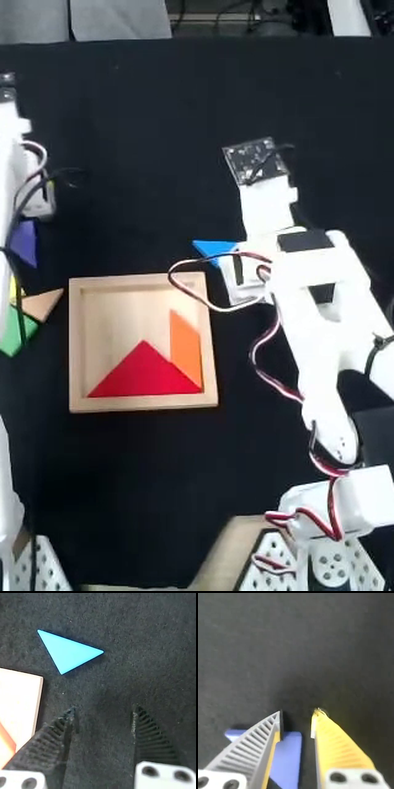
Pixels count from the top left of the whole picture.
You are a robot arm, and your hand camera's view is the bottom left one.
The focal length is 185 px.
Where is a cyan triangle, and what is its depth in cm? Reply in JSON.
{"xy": [68, 651], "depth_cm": 12.9}
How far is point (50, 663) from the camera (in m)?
0.14
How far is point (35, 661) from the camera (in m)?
0.14
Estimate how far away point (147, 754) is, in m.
0.09
